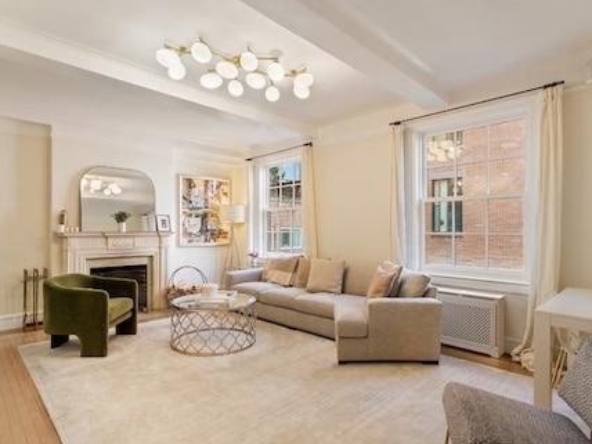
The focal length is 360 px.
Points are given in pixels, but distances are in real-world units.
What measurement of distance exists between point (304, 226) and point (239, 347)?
2.28m

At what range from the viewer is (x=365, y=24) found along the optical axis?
8.68 feet

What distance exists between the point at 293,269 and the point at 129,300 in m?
2.23

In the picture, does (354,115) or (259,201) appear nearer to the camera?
(354,115)

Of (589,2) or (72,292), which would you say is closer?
(589,2)

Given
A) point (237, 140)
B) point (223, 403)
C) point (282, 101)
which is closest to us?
point (223, 403)

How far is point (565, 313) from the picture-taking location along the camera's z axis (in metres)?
2.04

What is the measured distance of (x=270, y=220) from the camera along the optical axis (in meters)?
6.38

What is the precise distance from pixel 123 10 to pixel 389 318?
125 inches

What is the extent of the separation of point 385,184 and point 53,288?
153 inches

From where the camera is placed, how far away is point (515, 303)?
360cm

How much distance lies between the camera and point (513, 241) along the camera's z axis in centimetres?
375

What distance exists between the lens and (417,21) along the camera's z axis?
2.65 m

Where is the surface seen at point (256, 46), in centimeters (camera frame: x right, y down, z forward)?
(-33, -141, 290)

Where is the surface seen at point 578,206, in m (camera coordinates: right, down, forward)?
(2.48, -0.13, 3.27)

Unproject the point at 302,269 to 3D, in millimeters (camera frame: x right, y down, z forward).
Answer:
(73, 669, 5003)

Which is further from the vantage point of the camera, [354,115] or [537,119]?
[354,115]

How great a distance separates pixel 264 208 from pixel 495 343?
4.10 meters

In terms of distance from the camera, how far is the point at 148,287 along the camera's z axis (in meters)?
5.39

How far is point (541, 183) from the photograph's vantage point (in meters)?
3.34

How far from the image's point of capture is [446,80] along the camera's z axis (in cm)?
375

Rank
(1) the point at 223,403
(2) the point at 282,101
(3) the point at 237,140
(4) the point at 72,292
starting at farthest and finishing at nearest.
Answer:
(3) the point at 237,140
(2) the point at 282,101
(4) the point at 72,292
(1) the point at 223,403

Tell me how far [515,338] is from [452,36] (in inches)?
111
